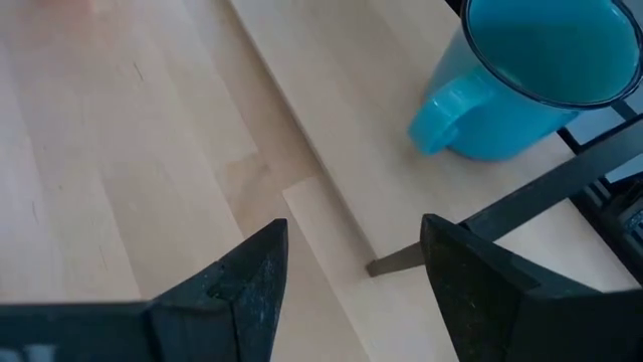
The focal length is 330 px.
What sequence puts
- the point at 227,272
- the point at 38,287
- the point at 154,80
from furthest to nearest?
the point at 154,80
the point at 38,287
the point at 227,272

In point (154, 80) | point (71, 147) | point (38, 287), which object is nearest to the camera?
point (38, 287)

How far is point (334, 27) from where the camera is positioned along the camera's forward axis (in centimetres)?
31.7

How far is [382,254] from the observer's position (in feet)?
0.796

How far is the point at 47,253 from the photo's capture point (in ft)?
0.892

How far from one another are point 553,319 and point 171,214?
0.957 ft

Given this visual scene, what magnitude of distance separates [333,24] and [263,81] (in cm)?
9.0

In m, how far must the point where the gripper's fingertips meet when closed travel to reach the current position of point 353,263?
0.182

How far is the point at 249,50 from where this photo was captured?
356mm

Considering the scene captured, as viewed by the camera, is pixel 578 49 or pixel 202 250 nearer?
pixel 578 49

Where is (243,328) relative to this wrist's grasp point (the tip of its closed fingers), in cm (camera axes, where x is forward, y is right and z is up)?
(-4.6, -2.6, -1.0)

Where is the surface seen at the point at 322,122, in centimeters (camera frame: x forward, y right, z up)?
(28.0, 0.1, 5.1)

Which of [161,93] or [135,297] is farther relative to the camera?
[161,93]

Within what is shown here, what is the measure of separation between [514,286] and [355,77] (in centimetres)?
26.0

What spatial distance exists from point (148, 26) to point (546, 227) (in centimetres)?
45.9

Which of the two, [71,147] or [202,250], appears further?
[71,147]

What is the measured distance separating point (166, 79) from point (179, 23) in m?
0.077

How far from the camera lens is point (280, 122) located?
1.073ft

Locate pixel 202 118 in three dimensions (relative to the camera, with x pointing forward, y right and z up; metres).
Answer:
(0.324, -0.118, 0.064)

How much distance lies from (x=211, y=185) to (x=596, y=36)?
313 millimetres

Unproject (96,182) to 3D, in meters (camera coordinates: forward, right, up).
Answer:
(0.296, -0.205, 0.000)

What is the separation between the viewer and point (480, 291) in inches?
2.83

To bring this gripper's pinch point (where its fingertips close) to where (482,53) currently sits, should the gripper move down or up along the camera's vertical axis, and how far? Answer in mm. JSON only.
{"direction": "up", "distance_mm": 94}

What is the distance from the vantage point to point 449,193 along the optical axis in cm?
26.2

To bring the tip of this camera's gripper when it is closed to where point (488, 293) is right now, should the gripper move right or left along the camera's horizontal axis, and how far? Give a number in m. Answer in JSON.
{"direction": "right", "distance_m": 0.025}

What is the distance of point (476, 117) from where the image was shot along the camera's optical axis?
0.222 metres

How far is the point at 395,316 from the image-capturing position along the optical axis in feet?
0.884
